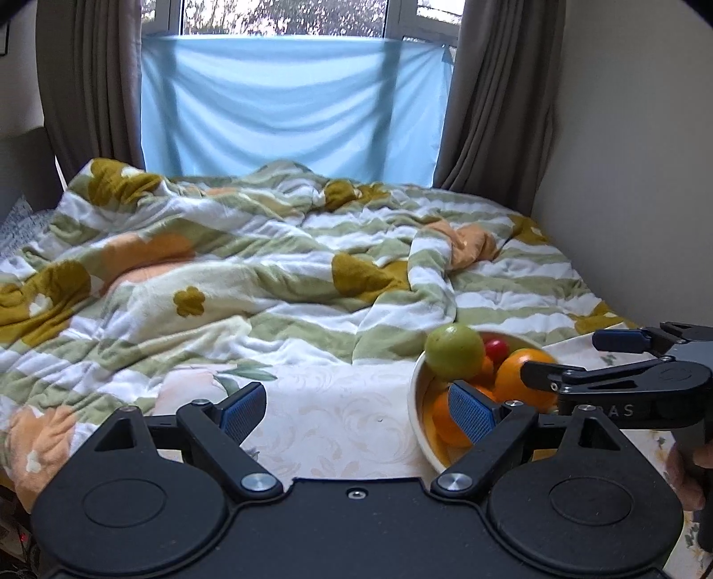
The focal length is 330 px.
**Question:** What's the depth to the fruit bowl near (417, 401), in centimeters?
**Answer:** Around 26 centimeters.

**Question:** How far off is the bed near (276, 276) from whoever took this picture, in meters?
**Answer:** Around 0.64 meters.

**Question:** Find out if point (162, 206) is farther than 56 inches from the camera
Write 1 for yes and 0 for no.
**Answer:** 0

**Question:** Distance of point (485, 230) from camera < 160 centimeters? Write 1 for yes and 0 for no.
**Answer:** 1

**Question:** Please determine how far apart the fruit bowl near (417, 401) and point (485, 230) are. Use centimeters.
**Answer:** Around 76 centimeters.

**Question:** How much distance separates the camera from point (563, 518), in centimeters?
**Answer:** Around 4 centimeters.

